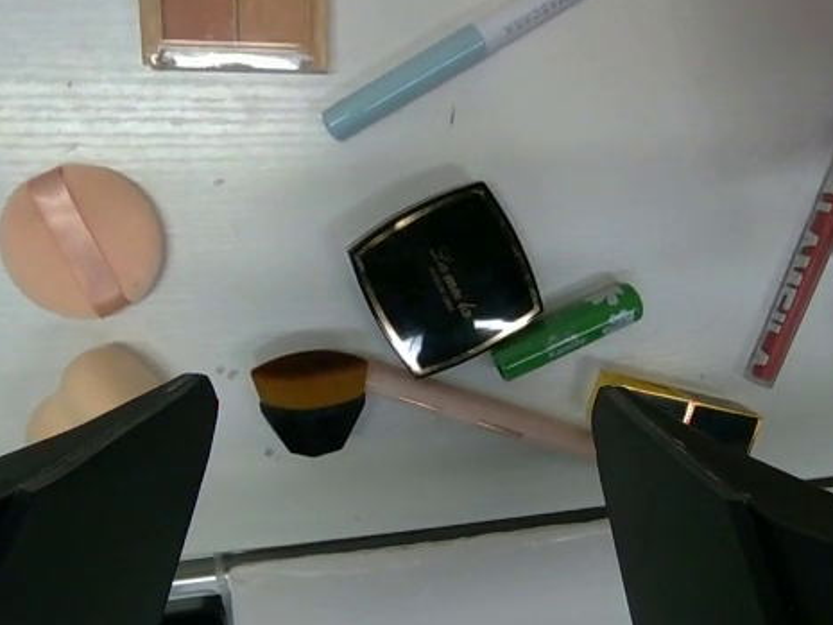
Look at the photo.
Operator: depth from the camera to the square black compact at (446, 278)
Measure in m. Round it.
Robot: It's 0.28 metres away.
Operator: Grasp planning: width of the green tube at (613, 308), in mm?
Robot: Around 19 millimetres across.
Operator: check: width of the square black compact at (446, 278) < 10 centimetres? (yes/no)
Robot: yes
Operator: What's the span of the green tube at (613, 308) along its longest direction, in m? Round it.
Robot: 0.07 metres end to end.
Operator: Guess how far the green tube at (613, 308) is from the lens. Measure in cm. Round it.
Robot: About 30 centimetres from the camera.
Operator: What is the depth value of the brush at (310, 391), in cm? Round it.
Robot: It's roughly 28 centimetres from the lens.
